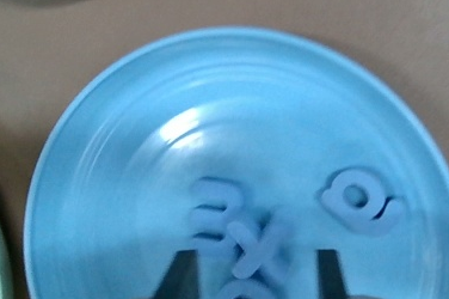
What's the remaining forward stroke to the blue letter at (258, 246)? 0.043 meters.
